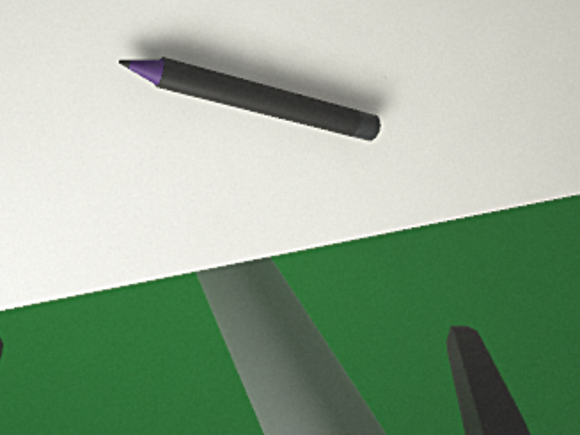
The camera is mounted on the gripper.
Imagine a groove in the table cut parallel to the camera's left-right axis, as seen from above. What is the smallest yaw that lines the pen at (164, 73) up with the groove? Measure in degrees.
20
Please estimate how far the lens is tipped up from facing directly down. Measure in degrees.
33
